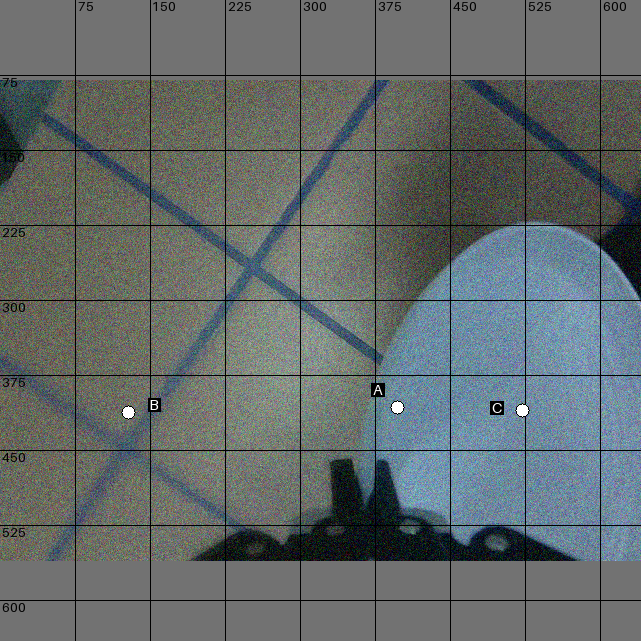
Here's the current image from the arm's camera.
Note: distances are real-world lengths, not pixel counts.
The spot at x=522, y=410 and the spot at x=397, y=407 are 8 cm apart.
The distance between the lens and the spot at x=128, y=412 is 45 cm.
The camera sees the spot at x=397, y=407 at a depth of 19 cm.
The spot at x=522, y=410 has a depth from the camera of 23 cm.
